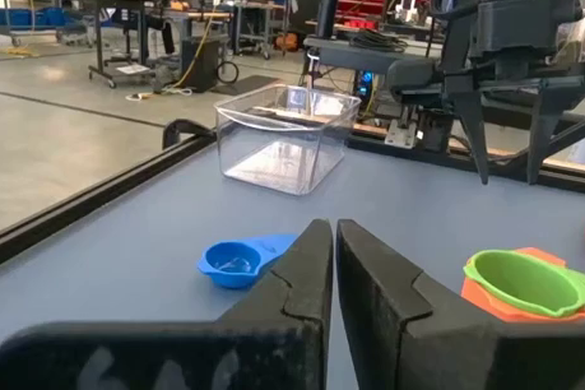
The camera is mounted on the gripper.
how much distance between gripper fingers and the green cup seen at 549,289
=> 294 mm.
